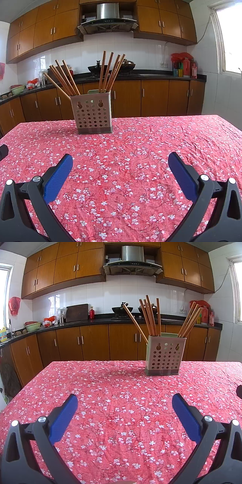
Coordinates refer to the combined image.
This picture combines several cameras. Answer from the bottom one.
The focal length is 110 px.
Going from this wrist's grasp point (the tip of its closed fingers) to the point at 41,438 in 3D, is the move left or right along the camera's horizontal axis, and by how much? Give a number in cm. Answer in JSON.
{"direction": "left", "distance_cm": 5.5}

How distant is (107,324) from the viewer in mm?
1386

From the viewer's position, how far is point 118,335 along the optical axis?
1.445m

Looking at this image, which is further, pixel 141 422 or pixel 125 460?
pixel 141 422

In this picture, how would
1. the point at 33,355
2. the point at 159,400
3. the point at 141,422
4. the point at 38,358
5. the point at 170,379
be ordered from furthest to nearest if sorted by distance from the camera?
the point at 38,358 > the point at 33,355 > the point at 170,379 > the point at 159,400 > the point at 141,422

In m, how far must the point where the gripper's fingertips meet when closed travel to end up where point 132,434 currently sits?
0.122

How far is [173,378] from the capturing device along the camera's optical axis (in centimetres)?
37.7

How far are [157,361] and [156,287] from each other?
193.2cm

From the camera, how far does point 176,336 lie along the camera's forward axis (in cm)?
37.8

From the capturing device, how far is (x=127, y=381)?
374 millimetres

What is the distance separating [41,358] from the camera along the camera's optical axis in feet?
5.067

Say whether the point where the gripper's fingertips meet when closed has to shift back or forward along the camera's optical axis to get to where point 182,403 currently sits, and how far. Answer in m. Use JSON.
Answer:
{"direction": "back", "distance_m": 0.044}

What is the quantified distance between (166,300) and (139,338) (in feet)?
3.444

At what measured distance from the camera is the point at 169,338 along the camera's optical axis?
1.106 ft

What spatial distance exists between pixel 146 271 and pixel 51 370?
6.266 ft

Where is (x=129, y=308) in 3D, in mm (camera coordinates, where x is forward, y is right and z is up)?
(1491, 120, 781)

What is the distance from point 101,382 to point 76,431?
0.193 meters

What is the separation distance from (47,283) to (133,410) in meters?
2.121

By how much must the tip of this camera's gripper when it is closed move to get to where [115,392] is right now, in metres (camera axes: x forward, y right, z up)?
(0.191, -0.020, -0.047)

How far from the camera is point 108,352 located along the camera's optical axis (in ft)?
5.045

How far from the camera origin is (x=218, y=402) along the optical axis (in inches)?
9.02

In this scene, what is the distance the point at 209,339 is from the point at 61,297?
274.1 cm

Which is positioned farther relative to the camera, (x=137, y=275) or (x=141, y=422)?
(x=137, y=275)

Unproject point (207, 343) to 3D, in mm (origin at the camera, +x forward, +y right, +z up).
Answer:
(1484, 1420, 324)

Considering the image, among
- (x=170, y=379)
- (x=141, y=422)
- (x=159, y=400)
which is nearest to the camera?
(x=141, y=422)

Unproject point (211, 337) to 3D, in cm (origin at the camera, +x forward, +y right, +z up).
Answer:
(143.7, 150.8, 43.1)
